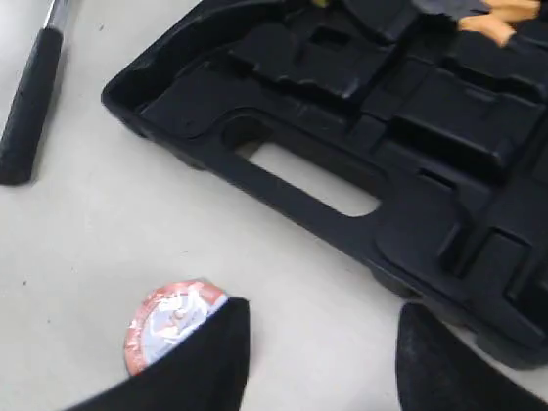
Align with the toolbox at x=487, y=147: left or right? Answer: Easy: right.
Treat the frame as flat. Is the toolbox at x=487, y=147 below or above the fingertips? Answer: In the frame, the toolbox at x=487, y=147 is above the fingertips.
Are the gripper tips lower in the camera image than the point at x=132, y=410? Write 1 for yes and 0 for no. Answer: 0.
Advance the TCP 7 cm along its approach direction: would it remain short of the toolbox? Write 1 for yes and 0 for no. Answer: 1
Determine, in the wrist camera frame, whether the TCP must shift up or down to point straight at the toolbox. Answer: Should be up.
